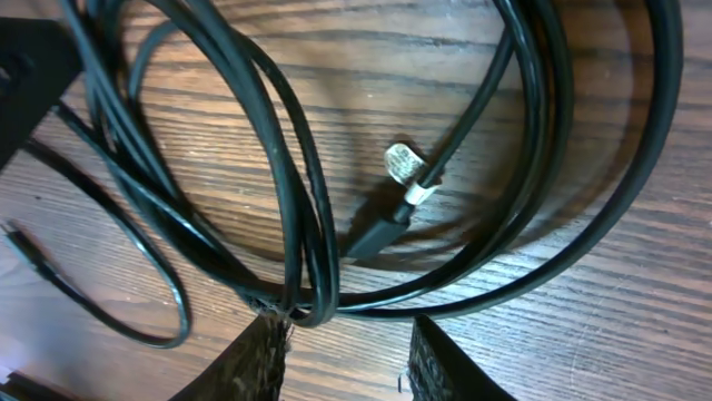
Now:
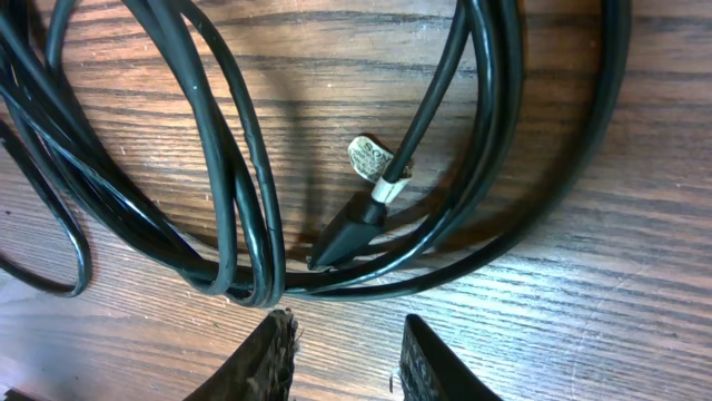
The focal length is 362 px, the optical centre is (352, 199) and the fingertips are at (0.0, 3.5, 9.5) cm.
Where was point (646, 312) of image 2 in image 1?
[642, 310]
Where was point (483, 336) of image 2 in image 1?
[492, 329]
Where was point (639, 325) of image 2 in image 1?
[634, 322]
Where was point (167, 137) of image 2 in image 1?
[208, 134]
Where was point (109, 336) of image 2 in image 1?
[124, 321]
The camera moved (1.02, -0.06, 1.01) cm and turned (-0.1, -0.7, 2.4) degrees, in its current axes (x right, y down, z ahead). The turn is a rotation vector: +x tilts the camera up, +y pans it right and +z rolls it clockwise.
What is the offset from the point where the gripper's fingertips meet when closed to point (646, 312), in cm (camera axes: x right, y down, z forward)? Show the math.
In image 1: (642, 310)
Lens distortion: small
With the camera's turn undone = (642, 310) rotated by (0.1, 0.7, -2.4) degrees = (654, 298)
Disparity in y = 298 − 312 = -14 px
Pixels from centre = 298 − 199 = 99 px
Depth = (focal length × move down − pixels from centre × move ahead) / disparity = (362 × (-0.06) − 99 × 1.01) / (-14) = (-21.72 − 99.99) / (-14) = -121.71 / (-14) = 8.7 cm
Right of the camera = (x − centre x) × depth / focal length = (646 − 352) × 8.7 / 362 = 7.1 cm
Down from the camera = (y − centre y) × depth / focal length = (312 − 199) × 8.7 / 362 = 2.7 cm
Offset = (right, down, depth) − fingertips = (7.1, 2.7, 8.7) − (0.0, 3.5, 9.5) = (7.1, -0.8, -0.8) cm
Between the fingers? no
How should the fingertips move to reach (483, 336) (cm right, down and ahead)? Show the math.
In image 1: (492, 329)
Lens distortion: small
With the camera's turn undone = (492, 329) rotated by (0.1, 0.7, -2.4) degrees = (502, 323)
Disparity in x = 502 − 483 = 19 px
Pixels from centre = 502 − 352 = 150 px
Depth = (focal length × move right − pixels from centre × move ahead) / disparity = (362 × 1.02 − 150 × 1.01) / 19 = (369.24 − 151.5) / 19 = 217.74 / 19 = 11.5 cm
Right of the camera = (x − centre x) × depth / focal length = (483 − 352) × 11.5 / 362 = 4.2 cm
Down from the camera = (y − centre y) × depth / focal length = (336 − 199) × 11.5 / 362 = 4.4 cm
Offset = (right, down, depth) − fingertips = (4.2, 4.4, 11.5) − (0.0, 3.5, 9.5) = (4.2, 0.9, 2.0) cm
Between the fingers? maybe
